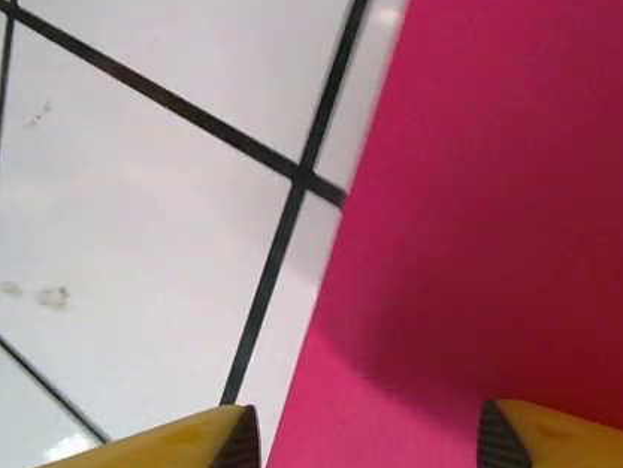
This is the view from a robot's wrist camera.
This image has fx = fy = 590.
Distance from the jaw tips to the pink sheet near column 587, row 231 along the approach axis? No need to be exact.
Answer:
1 cm.
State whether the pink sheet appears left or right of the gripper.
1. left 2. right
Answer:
2
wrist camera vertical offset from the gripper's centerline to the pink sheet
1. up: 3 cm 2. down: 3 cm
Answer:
1
